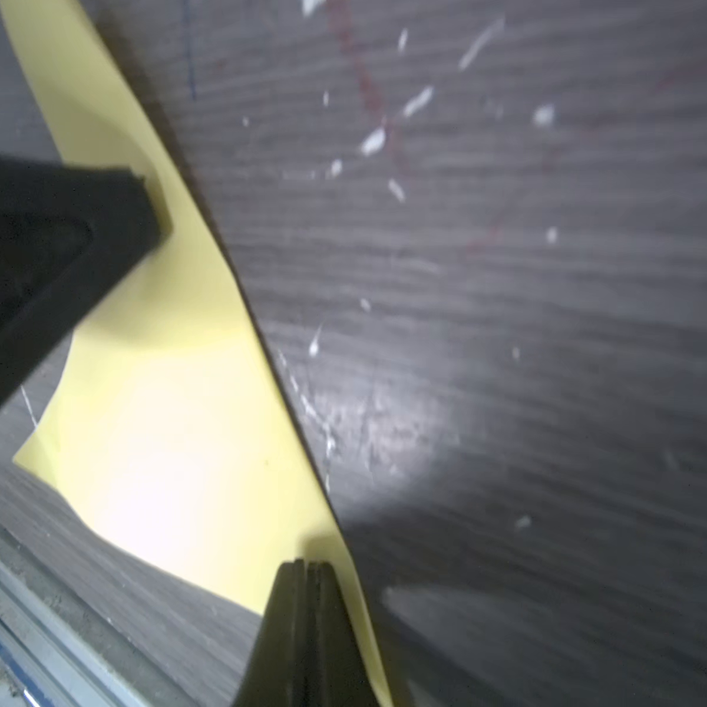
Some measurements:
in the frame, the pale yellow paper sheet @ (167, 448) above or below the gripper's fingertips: above
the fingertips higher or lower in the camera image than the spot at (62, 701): higher
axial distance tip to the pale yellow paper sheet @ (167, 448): 31 mm
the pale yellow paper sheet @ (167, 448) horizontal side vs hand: left
